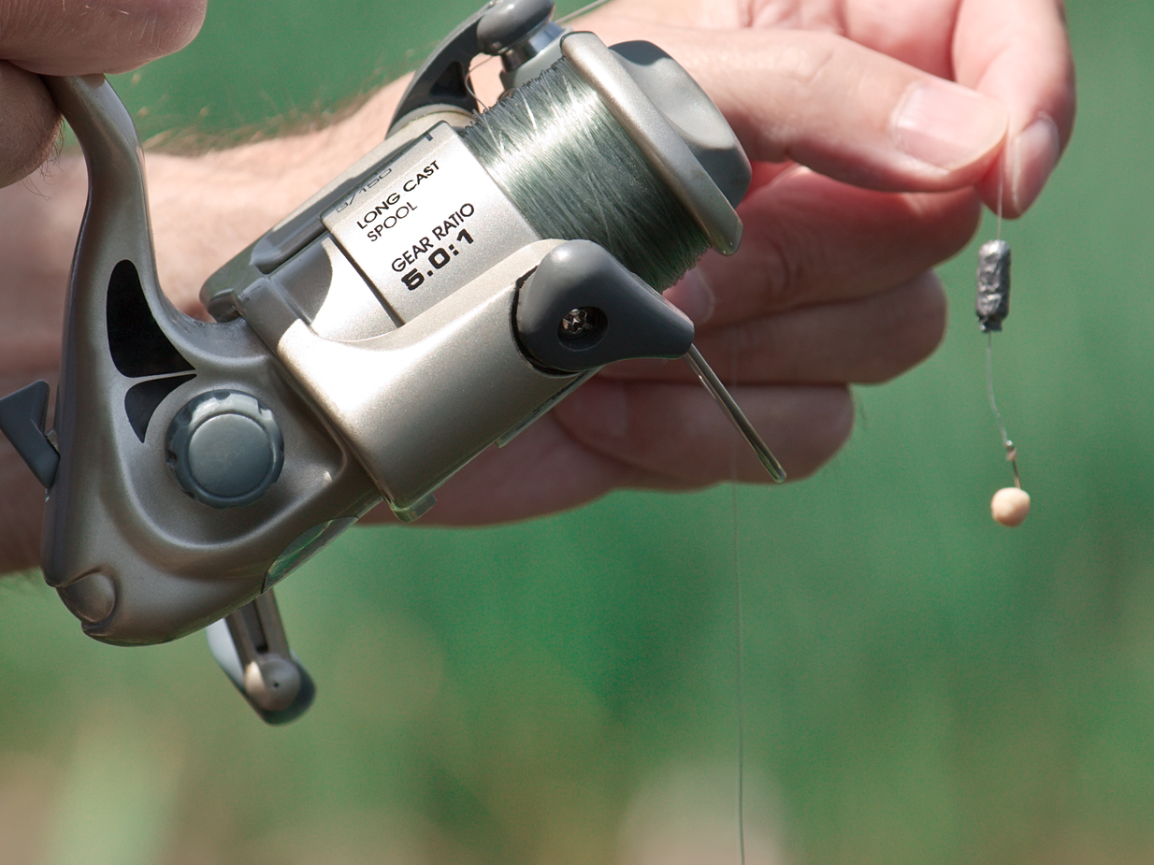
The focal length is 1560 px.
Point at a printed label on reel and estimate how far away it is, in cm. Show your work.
Location: (426, 224)
Edges: (351, 258), (501, 190)
Span in pixels = √((501 - 351)² + (258 - 190)²) = 165 px
Real span ≈ 2.7 cm
Distance = focal length · real span / span in pixels = 1560 · 2.7 / 165 = 25.5 cm
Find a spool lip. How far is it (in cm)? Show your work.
Location: (655, 140)
Edges: (572, 33), (738, 247)
Span in pixels = √((738 - 572)² + (247 - 33)²) = 271 px
Real span ≈ 4.5 cm
Distance = focal length · real span / span in pixels = 1560 · 4.5 / 271 = 25.9 cm
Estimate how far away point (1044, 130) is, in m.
0.36
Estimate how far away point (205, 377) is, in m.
0.26
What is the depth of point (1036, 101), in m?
0.37
